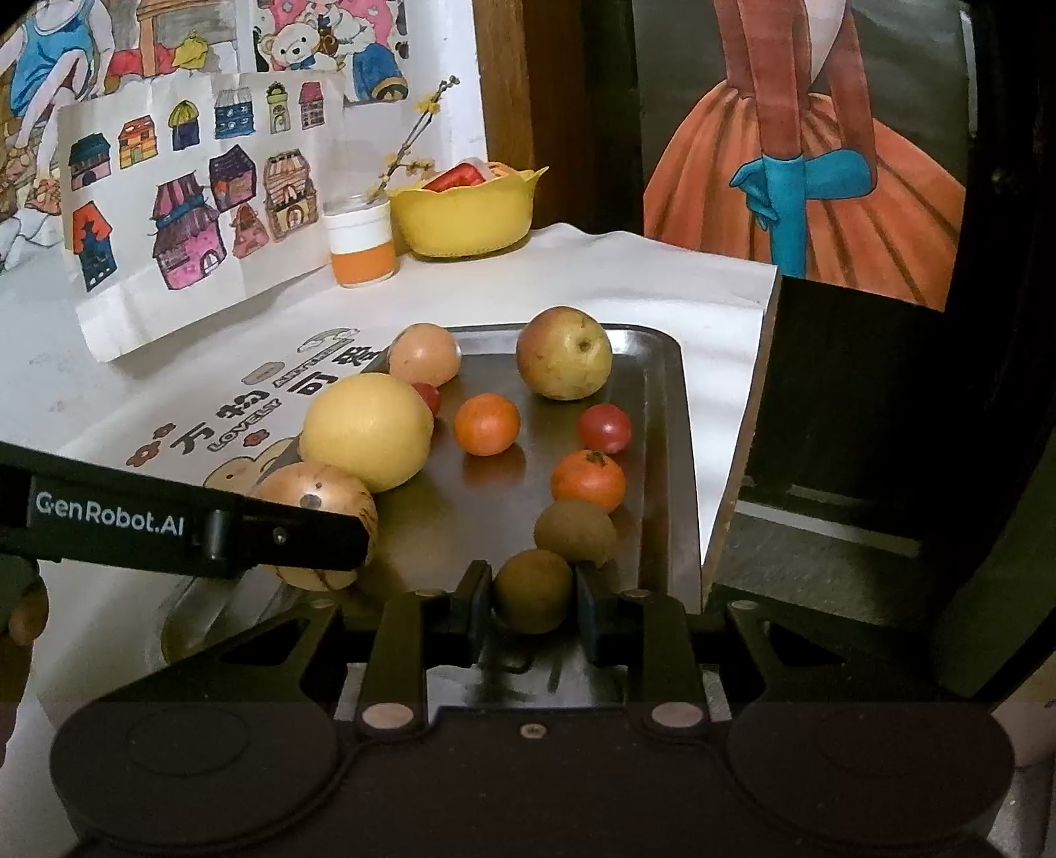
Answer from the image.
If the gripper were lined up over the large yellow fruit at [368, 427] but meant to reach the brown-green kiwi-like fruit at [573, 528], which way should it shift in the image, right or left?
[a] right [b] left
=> a
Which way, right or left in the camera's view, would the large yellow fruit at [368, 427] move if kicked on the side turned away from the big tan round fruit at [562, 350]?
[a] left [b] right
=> b
